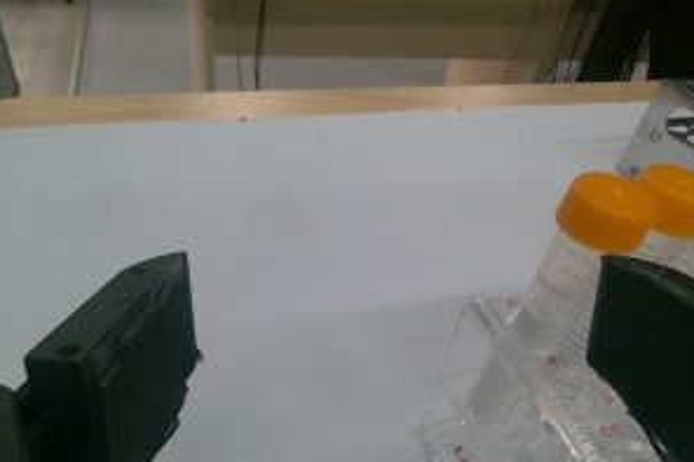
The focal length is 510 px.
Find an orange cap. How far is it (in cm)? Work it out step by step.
Pixel: (608, 209)
Edges: (568, 194), (646, 232)
Apparent size = √((646 − 568)² + (232 − 194)²) = 87 px
Actual size ≈ 1.9 cm
Distance = focal length × actual size / apparent size = 510 × 1.9 / 87 = 11.1 cm
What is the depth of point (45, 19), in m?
2.562
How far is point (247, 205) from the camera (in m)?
0.311
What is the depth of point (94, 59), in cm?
224.9
